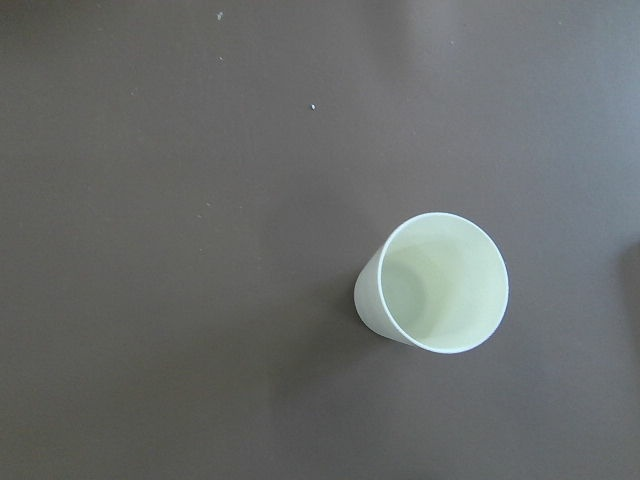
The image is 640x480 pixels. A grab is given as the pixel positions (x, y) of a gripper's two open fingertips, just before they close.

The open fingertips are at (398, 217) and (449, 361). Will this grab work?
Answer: Yes

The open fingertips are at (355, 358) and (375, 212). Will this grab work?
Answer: No

